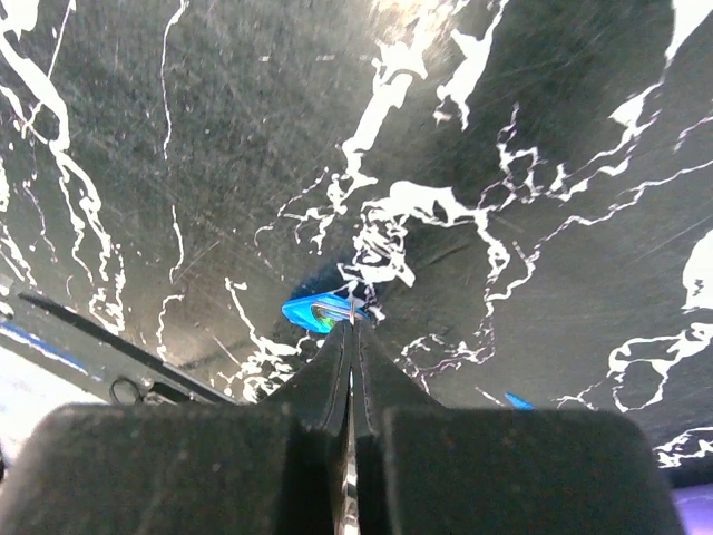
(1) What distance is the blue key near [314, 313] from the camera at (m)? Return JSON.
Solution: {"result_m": 0.179}
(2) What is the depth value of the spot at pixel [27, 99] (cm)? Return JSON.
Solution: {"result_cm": 15.8}
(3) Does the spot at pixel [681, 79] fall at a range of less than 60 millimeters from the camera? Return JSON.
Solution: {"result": false}
